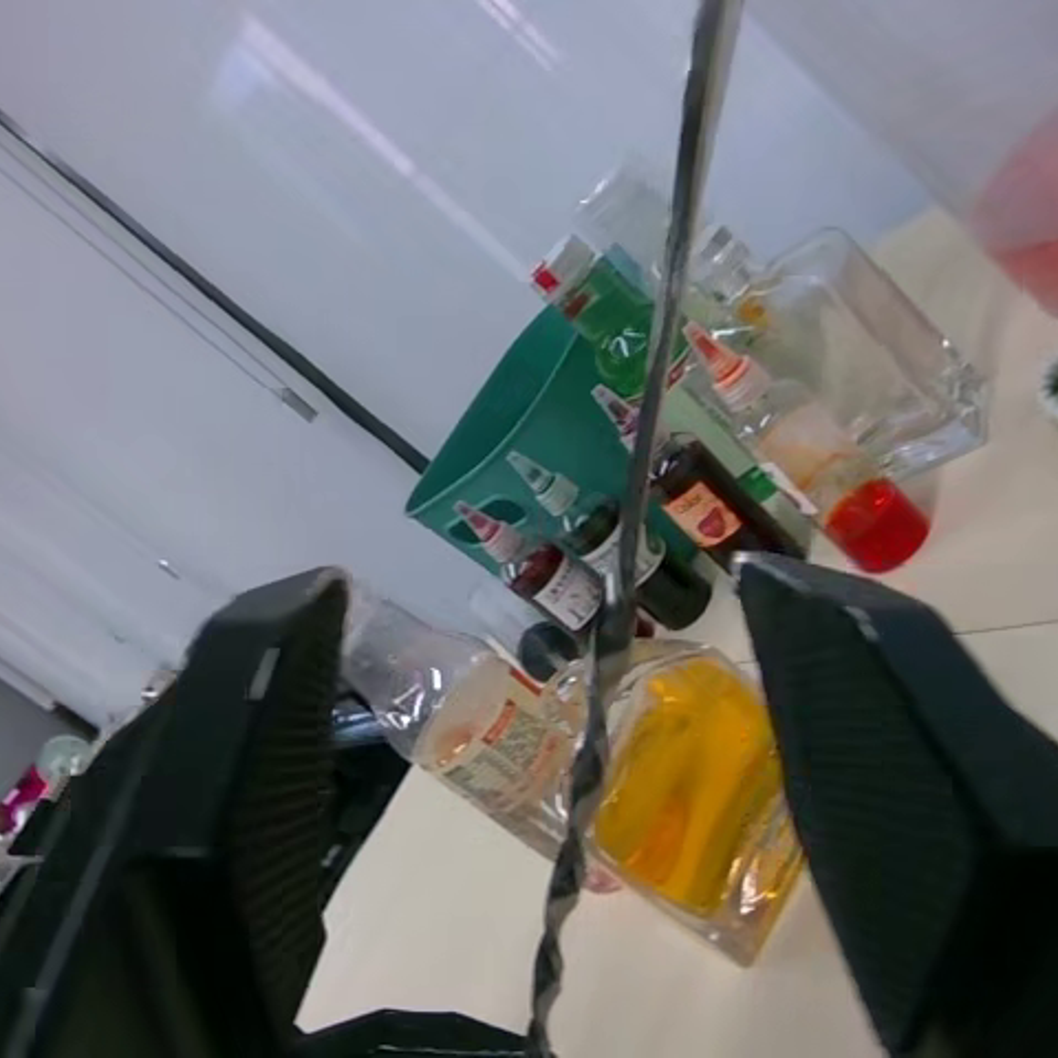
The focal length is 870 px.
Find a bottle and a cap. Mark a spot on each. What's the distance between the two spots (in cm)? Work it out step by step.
Bottle: pixel (867, 516), depth ≈ 40.4 cm
Cap: pixel (569, 263), depth ≈ 51.2 cm
Gap in the image plane ≈ 19.6 cm
Depth gap = 51.2 - 40.4 = 10.8 cm
Distance = sqrt(gap in the image plane^2 + depth gap^2) = sqrt(19.6^2 + 10.8^2) = 22.4 cm
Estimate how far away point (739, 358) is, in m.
0.394
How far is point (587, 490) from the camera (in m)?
0.525
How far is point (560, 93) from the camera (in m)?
0.831
